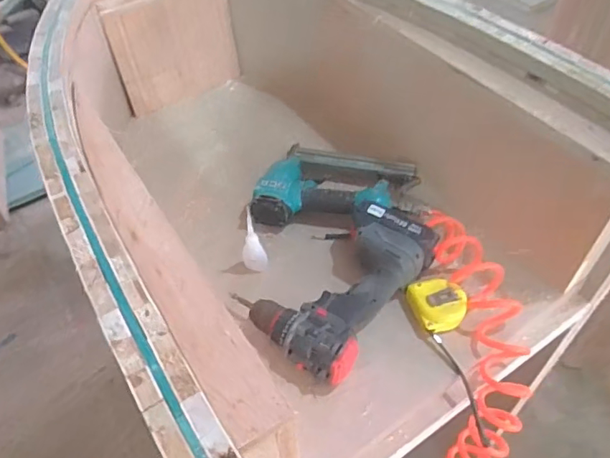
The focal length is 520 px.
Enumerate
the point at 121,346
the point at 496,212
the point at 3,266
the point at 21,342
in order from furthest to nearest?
the point at 3,266
the point at 21,342
the point at 496,212
the point at 121,346

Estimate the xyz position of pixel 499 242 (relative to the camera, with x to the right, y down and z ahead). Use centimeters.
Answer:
(27.8, 1.9, 74.1)

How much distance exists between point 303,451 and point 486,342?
258 millimetres

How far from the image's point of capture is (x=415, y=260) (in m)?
0.649

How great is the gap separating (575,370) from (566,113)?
1308mm

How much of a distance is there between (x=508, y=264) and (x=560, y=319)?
4.10 inches

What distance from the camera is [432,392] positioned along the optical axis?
624 millimetres

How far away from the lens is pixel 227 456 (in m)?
0.330

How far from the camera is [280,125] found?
0.922 meters

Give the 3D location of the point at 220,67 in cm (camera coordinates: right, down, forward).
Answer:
(-16.5, -31.6, 101.5)

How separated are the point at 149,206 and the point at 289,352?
0.756 ft

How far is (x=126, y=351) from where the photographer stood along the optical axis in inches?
15.02

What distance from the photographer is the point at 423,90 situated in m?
0.803

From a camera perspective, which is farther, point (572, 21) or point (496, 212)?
point (572, 21)

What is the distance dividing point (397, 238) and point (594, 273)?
0.920ft

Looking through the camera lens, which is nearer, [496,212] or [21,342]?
[496,212]

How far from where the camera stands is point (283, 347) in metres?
0.605

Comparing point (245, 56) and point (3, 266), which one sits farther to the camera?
point (3, 266)

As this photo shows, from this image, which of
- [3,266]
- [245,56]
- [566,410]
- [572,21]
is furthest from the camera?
[3,266]

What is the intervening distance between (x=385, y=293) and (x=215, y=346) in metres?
0.281

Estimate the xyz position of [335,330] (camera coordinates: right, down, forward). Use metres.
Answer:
(0.036, 0.118, 0.603)

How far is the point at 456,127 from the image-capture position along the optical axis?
0.772 m

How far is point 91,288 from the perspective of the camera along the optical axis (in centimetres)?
42.0
